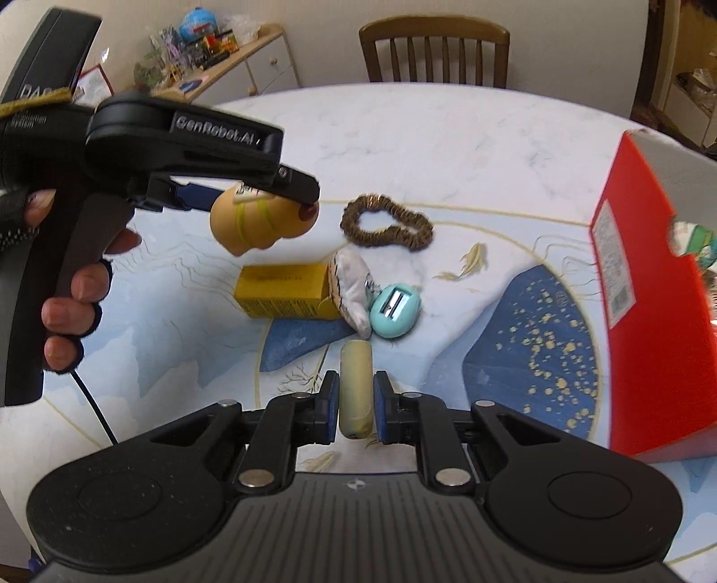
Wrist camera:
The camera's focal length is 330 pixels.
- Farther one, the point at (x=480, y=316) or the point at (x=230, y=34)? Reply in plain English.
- The point at (x=230, y=34) is the more distant one.
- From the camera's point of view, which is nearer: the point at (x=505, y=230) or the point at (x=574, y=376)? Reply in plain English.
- That would be the point at (x=574, y=376).
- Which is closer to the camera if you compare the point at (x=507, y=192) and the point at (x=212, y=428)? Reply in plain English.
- It's the point at (x=212, y=428).
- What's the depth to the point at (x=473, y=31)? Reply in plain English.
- The depth is 69 centimeters.
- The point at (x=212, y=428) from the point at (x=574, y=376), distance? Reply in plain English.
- roughly 22 centimeters
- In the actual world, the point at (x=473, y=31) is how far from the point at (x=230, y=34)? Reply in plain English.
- Around 74 centimeters.
